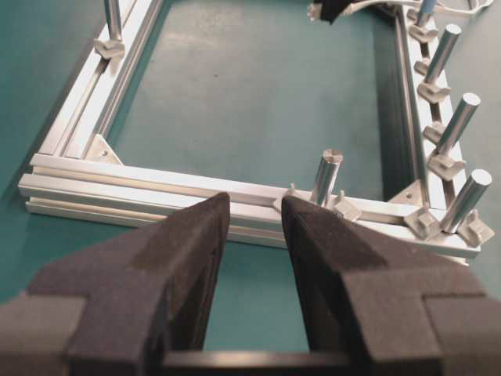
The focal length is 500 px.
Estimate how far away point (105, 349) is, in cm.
6.1
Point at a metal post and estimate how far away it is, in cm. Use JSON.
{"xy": [479, 180], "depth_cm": 28.7}
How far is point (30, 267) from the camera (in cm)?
31.7
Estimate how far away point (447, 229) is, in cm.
32.6
